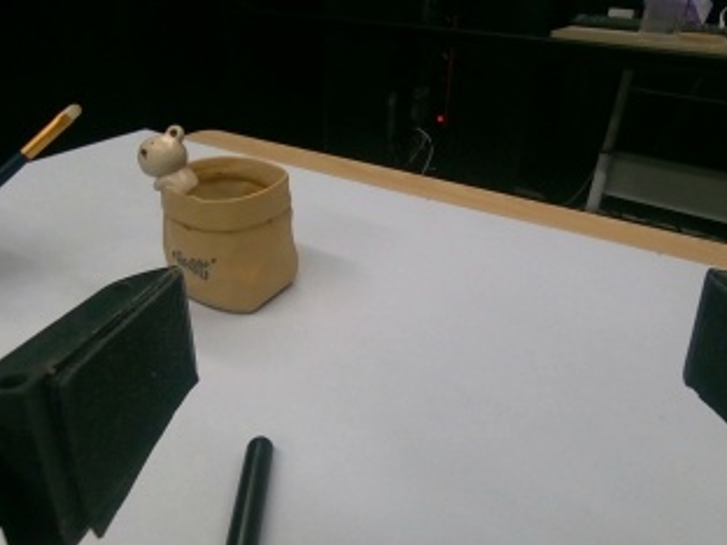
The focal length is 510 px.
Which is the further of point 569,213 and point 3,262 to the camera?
point 569,213

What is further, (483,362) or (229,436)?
(483,362)

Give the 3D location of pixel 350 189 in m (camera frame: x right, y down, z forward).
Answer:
(-0.011, -0.080, 0.492)

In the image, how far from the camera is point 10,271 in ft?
1.20

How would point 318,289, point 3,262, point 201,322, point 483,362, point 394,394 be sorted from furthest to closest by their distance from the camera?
point 3,262
point 318,289
point 201,322
point 483,362
point 394,394

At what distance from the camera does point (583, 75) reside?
63.51 inches

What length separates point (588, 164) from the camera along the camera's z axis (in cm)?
167.8

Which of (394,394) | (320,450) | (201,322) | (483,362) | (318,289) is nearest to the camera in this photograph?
(320,450)

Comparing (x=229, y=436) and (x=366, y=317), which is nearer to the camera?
(x=229, y=436)

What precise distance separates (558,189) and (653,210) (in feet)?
1.13

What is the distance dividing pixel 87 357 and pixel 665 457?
24.4cm

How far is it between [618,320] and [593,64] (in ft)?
2.74

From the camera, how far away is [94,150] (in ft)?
1.93

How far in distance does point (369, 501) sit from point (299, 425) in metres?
0.05

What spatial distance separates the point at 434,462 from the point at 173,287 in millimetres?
175

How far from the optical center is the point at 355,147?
5.222 feet

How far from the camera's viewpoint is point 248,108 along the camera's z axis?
1.60m

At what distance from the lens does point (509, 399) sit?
255 mm

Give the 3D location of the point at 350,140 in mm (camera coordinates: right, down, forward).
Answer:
(-37, -405, 1566)

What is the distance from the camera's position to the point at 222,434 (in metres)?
0.24

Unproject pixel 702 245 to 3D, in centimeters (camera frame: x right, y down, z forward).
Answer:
(30.0, -2.4, 42.7)

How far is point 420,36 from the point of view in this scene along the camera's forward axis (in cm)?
111.0

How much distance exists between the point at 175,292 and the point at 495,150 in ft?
5.57
